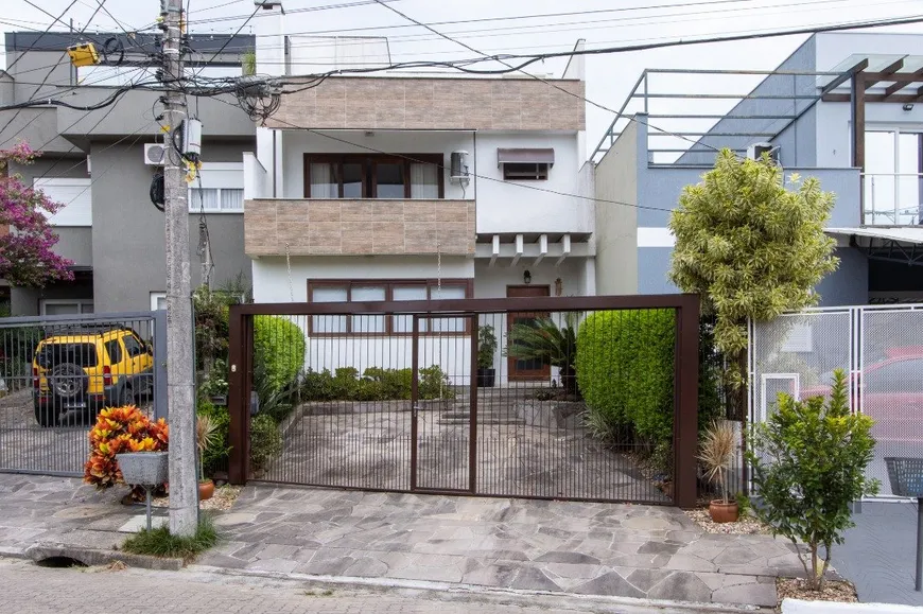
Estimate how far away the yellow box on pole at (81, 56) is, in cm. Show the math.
Edges: (69, 57), (98, 52)
Physical span ≈ 31.0 cm
Span in the image = √((98 − 69)² + (57 − 52)²) = 29 px
Focal length ≈ 640 px
Depth = focal length × physical span / span in the image = 640 × 31.0 / 29 = 684.1 cm
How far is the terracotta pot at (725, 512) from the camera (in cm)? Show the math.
Edges: (708, 511), (739, 511)
Physical span ≈ 32.3 cm
Span in the image = 739 − 708 = 31 px
Depth = focal length × physical span / span in the image = 640 × 32.3 / 31 = 666.8 cm
